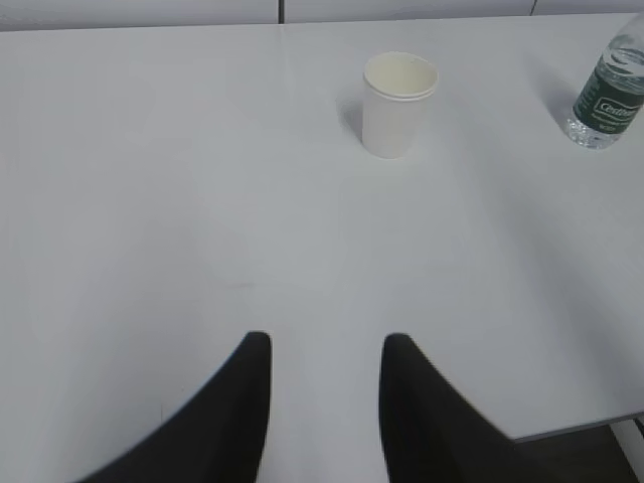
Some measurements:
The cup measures 6 cm across.
